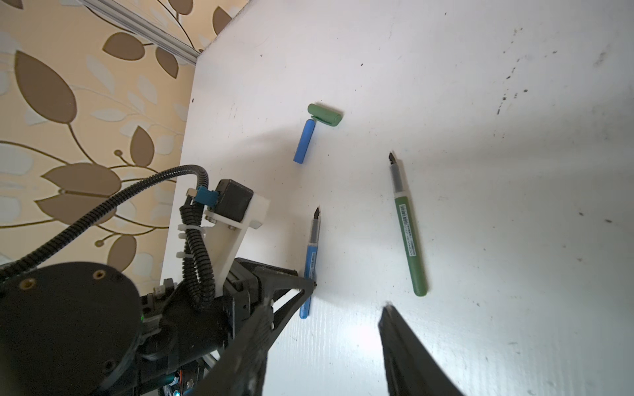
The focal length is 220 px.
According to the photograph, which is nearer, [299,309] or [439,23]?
[439,23]

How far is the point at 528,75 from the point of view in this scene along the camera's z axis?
0.17 meters

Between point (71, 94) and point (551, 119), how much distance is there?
2.995 ft

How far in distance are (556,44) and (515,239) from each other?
134 mm

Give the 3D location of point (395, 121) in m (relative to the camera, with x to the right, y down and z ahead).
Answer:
(0.073, -0.069, 0.230)

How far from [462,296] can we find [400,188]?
0.306 ft

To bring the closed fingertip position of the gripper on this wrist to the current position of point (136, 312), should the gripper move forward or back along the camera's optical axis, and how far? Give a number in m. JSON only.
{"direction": "forward", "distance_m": 0.018}

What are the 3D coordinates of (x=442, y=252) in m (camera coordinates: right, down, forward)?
(0.098, 0.047, 0.184)

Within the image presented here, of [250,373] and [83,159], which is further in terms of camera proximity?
[83,159]

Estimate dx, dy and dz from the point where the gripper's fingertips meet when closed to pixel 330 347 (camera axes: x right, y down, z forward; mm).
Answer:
(7, 106, 145)

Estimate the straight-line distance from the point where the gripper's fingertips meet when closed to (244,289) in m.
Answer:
0.12

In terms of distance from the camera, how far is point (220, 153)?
0.49m

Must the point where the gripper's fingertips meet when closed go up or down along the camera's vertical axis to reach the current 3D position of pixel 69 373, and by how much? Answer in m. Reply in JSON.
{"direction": "down", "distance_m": 0.020}

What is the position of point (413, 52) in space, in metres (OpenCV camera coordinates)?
(0.091, -0.135, 0.228)

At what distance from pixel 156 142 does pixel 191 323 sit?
0.71 metres

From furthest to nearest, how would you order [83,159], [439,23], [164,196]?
[164,196]
[83,159]
[439,23]

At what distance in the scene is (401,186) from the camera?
0.683 ft

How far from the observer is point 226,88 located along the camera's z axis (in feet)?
1.74

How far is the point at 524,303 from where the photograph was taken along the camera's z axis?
0.15 m

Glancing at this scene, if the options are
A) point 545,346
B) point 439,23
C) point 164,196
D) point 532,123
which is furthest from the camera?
point 164,196

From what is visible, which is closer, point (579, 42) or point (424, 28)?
point (579, 42)

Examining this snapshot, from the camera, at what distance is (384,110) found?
9.47 inches

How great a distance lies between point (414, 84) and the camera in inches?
8.77

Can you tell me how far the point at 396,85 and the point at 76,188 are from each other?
0.78 m

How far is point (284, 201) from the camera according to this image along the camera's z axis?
0.32 m

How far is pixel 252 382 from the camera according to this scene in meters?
0.07

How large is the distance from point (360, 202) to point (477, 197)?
10.6 centimetres
